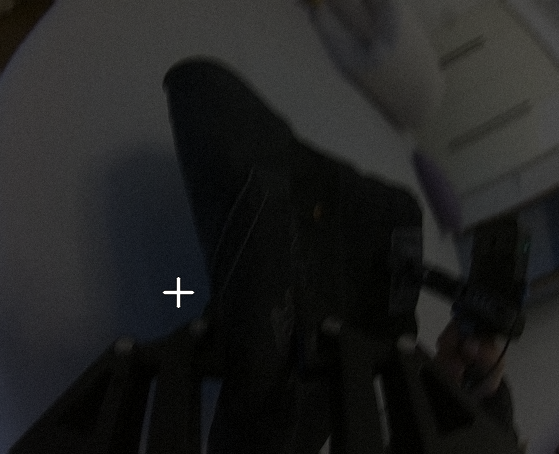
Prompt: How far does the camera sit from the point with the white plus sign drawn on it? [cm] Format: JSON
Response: {"result_cm": 20.4}

